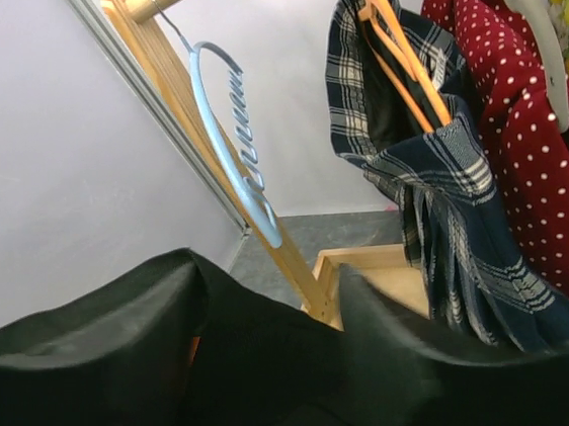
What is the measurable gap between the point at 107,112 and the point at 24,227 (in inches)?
10.93

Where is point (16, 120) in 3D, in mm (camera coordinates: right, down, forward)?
(-455, -157, 655)

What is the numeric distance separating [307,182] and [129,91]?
432mm

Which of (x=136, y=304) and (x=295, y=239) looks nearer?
(x=136, y=304)

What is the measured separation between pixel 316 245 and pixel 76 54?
61.3 centimetres

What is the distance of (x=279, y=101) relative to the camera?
761mm

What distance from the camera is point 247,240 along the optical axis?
998 millimetres

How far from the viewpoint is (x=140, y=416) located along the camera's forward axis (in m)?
0.078

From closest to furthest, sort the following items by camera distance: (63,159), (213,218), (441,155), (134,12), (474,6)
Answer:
(441,155) < (474,6) < (134,12) < (63,159) < (213,218)

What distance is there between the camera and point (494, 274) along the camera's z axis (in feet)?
0.840

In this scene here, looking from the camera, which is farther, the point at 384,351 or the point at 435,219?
the point at 435,219

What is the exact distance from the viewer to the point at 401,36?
29.3 centimetres

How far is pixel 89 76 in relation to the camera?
2.505ft

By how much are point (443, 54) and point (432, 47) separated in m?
0.023

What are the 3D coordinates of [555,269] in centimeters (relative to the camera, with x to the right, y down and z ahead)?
(17.5, 3.7, 25.7)

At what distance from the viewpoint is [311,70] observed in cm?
68.8

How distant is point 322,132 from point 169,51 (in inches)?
15.24

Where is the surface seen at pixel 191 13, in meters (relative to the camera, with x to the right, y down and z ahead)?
(-0.164, -0.352, 0.694)

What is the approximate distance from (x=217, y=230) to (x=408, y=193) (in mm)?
607

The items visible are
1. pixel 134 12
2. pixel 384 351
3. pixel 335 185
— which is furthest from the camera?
pixel 335 185

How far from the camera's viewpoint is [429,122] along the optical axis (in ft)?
1.165

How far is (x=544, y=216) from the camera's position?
240 mm

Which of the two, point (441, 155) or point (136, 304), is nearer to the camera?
point (136, 304)
